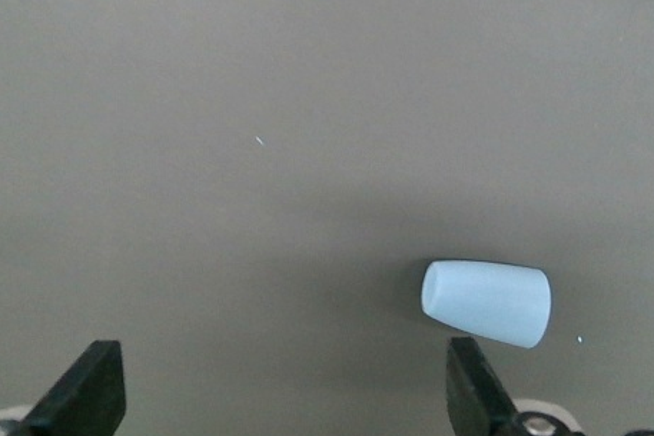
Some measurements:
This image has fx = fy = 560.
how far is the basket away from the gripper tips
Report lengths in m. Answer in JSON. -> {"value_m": null}
I need to line up with the pale blue cup at <487, 302>. How far sideways? Report lengths in m. Answer in JSON. Use signs: + is left. -> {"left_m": -0.161}
